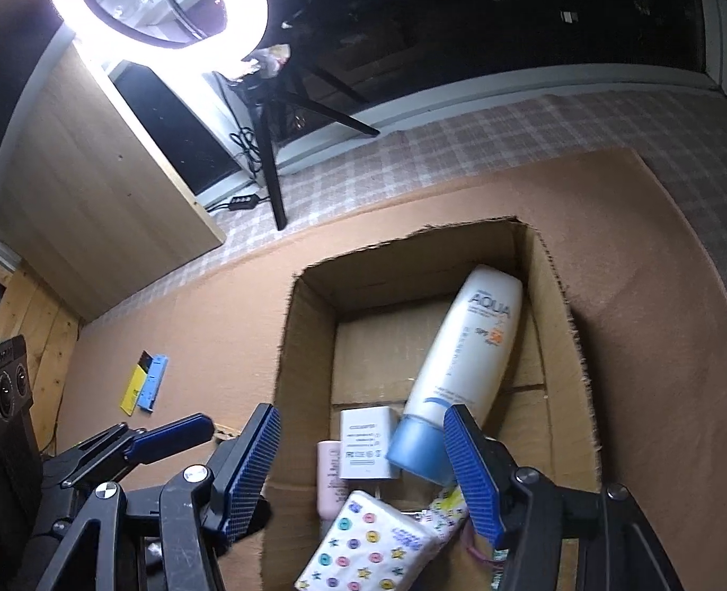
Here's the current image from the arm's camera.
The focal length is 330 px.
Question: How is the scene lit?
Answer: By a bright, overexposed ring light

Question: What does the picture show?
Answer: A black and blue robotic gripper reaches toward an open cardboard box holding a white bottle with a blue cap, a small white box and a colorful patterned pack.

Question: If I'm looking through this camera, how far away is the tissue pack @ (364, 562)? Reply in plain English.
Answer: The tissue pack @ (364, 562) lies at roughly 5.0 inches from the camera.

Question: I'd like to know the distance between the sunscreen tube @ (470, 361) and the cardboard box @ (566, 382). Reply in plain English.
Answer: In the real scene, the sunscreen tube @ (470, 361) and the cardboard box @ (566, 382) are separated by 2.3 inches, point to point.

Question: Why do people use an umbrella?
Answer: To stay dry in the rain

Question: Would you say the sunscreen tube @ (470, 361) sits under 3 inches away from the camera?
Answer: no

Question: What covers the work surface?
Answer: A flat sheet of brown cardboard

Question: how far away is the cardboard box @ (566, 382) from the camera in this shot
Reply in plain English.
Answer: The depth of the cardboard box @ (566, 382) is 5.7 inches.

